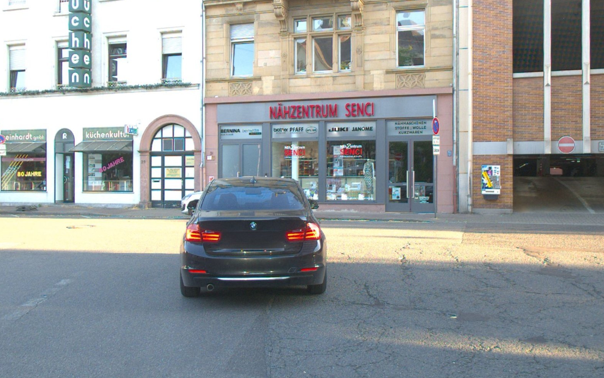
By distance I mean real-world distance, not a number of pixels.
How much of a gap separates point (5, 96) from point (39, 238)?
59.5 feet

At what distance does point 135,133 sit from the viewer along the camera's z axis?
27618 millimetres

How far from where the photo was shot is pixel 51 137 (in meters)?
29.3

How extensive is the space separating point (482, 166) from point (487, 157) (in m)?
0.35

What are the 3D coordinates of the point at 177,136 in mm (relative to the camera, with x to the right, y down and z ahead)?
(-5588, -2233, 27580)

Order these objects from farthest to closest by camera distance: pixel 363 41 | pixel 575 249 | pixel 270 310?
pixel 363 41 → pixel 575 249 → pixel 270 310

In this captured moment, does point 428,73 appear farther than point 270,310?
Yes

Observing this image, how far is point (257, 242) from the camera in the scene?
6773 millimetres

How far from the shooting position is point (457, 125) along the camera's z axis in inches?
932

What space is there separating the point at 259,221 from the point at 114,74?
24245 mm

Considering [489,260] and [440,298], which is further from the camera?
[489,260]

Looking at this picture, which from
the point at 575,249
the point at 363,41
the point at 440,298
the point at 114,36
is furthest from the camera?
the point at 114,36

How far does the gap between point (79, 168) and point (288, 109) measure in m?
10.6

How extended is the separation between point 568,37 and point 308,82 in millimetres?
15091

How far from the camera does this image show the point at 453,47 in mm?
23699

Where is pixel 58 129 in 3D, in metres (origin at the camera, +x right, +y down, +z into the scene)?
(-11.56, -2.69, 29.18)

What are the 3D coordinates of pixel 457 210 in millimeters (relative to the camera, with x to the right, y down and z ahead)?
(5932, 782, 23645)

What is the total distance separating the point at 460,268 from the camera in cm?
957

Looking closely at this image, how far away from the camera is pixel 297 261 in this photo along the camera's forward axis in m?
6.78

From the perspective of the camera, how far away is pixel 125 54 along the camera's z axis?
3432cm

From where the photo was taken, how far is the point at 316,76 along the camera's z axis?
2533 centimetres

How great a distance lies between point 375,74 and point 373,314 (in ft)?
62.1

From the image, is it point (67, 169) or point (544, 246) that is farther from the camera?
point (67, 169)
